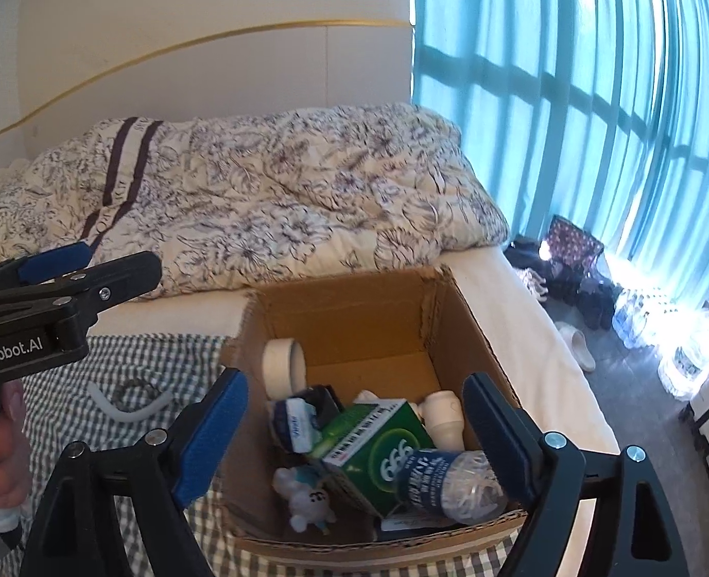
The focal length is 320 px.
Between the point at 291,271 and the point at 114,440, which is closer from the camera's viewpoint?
the point at 114,440

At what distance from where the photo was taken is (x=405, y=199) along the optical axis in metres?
0.56

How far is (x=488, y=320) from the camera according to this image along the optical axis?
475 millimetres

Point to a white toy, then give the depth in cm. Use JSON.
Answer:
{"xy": [306, 506], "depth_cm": 23.9}

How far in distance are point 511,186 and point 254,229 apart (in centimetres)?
129.3

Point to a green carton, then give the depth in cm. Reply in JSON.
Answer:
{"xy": [378, 449], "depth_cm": 23.0}

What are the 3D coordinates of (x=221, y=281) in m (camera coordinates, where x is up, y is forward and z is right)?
(0.013, 0.539, -0.240)

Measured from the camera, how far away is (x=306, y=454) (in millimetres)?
257

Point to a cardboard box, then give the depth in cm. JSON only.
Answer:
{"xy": [357, 312], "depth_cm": 36.7}

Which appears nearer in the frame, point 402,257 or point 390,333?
point 390,333

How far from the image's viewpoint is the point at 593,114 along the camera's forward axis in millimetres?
1112

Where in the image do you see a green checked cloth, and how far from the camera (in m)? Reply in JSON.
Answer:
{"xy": [167, 353], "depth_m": 0.441}

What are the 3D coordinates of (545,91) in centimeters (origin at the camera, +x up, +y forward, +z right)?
(90.6, 106.0, 87.9)

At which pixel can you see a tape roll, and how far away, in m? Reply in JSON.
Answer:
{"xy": [282, 361], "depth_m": 0.327}

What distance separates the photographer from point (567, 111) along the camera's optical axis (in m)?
1.10

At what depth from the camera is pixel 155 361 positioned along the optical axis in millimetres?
431

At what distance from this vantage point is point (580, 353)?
1079mm

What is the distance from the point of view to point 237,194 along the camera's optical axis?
724 mm

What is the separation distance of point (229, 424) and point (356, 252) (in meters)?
0.45

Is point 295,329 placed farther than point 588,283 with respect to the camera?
No

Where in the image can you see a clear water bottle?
(452, 482)

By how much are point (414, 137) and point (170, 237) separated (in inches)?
23.37

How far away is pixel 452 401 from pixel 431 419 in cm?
3.0
